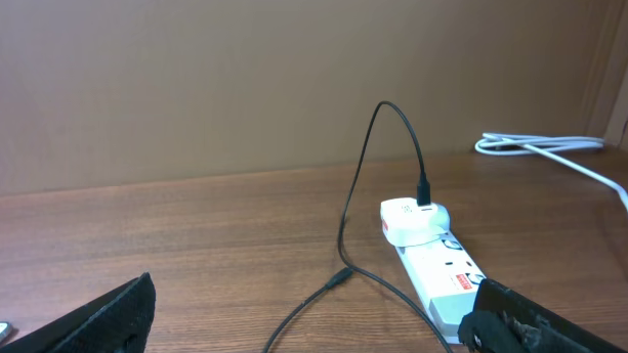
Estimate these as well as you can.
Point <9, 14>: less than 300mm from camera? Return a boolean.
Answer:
False
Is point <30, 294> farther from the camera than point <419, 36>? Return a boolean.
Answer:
False
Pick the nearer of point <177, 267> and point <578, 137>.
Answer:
Point <177, 267> is nearer.
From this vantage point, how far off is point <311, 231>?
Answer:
About 444mm from the camera.
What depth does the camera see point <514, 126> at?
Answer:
Its depth is about 620mm.
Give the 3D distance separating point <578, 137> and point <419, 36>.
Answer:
They're about 345mm apart.
